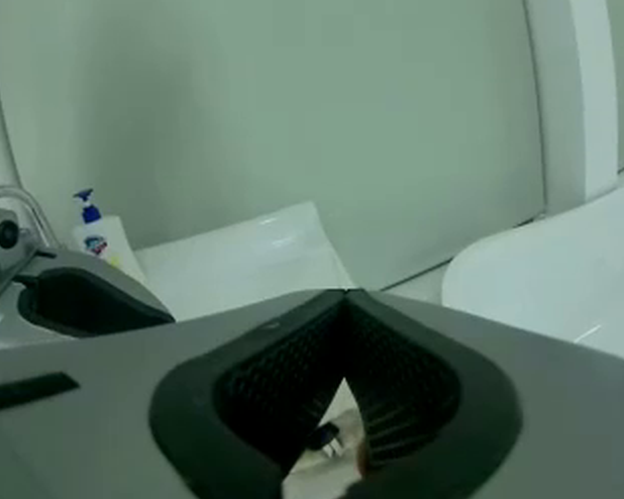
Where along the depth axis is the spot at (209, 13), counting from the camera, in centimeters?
About 53.9 centimeters from the camera.
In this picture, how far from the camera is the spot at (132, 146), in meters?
It's roughly 0.659 meters from the lens.
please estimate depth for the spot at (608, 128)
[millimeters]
Looks like 651 millimeters.
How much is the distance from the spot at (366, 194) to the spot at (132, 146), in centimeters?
60.0 centimeters
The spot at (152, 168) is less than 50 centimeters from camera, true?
no
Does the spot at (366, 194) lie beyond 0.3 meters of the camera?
yes
